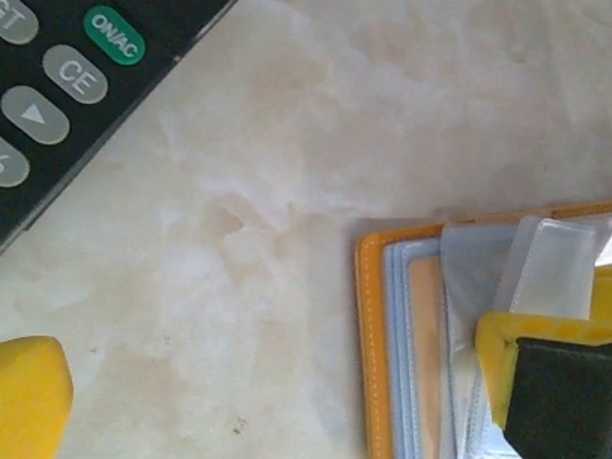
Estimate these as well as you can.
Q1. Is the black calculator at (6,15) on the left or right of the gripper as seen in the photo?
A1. From what I can see, left.

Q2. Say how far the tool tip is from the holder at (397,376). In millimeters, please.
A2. The holder at (397,376) is 127mm away.

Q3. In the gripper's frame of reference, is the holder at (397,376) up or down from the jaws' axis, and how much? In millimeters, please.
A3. Shift 92mm down.

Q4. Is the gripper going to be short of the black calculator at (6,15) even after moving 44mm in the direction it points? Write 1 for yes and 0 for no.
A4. 1

